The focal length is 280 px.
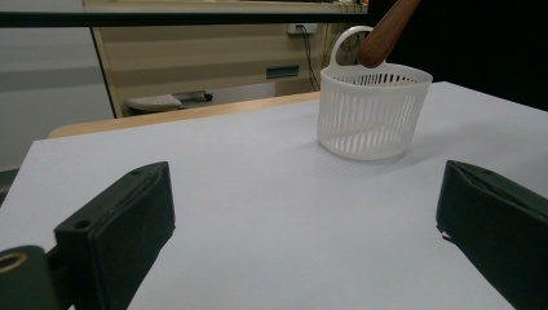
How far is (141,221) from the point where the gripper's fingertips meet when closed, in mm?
62

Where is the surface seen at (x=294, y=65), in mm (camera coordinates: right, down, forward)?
(114, -530, 1647)

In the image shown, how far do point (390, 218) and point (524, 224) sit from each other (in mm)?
200

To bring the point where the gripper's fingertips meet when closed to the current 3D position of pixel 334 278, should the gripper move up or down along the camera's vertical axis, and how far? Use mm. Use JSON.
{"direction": "down", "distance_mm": 80}

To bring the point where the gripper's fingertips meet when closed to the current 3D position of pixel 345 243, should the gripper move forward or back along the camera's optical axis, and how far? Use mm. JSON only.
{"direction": "forward", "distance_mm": 114}

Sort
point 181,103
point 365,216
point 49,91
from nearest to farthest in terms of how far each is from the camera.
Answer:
point 365,216 < point 49,91 < point 181,103

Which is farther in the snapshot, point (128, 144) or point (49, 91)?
point (49, 91)

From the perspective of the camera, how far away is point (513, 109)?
51.5 cm

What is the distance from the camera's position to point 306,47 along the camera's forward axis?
5.313 feet

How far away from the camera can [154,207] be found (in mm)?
76

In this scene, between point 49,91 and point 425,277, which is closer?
point 425,277

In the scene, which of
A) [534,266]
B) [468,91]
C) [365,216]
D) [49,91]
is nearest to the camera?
[534,266]

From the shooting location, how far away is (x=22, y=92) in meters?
1.09

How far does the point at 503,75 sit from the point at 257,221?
1081 millimetres

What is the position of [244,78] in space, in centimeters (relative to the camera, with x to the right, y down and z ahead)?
(-16.5, -42.9, 155.8)

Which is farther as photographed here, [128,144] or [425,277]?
[128,144]

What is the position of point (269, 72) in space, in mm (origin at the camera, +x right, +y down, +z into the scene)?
(-29, -472, 1607)

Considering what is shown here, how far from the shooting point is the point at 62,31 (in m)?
1.08

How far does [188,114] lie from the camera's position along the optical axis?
0.51 m

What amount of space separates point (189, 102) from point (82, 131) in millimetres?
1680

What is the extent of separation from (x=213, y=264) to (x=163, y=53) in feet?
4.32

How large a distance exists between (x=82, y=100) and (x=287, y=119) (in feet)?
3.81

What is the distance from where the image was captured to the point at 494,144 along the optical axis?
0.39 metres

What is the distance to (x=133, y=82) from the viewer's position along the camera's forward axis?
1.31 meters

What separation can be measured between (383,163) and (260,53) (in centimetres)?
132.8

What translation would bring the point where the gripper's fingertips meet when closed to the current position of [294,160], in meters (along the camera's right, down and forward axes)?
(0.014, -0.001, 0.222)

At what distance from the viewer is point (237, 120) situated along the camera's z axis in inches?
17.07
